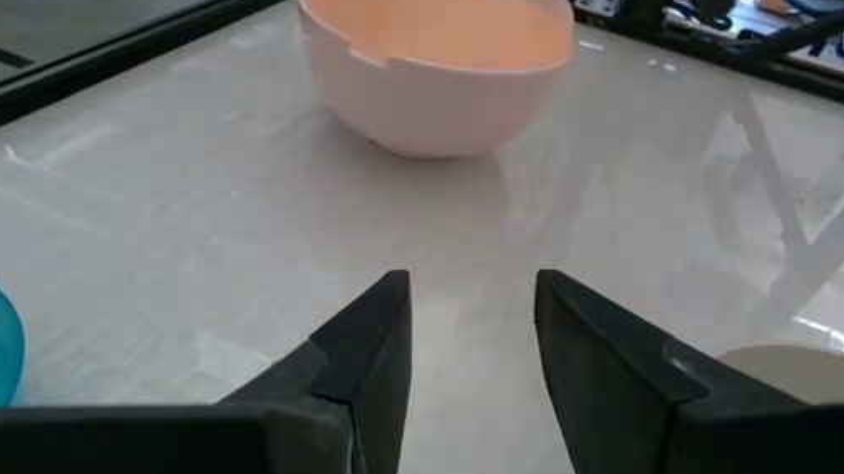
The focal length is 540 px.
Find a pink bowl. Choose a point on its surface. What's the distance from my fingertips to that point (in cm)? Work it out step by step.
Where the fingertips would meet: at (473, 297), depth ≈ 11.0 cm
Pink bowl: at (439, 29), depth ≈ 42.1 cm
Forward = object depth − fingertip depth = 42.1 − 11.0 = 31.1 cm
Right of the fingertips ≈ 0.3 cm
Down from the fingertips ≈ -15.4 cm
Straight-line distance = √(forward² + right² + down²) = √(31.1² + 0.3² + (-15.4)²) = 34.7 cm
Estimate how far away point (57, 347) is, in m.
0.218
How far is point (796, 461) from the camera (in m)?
0.041
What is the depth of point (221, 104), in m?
0.384
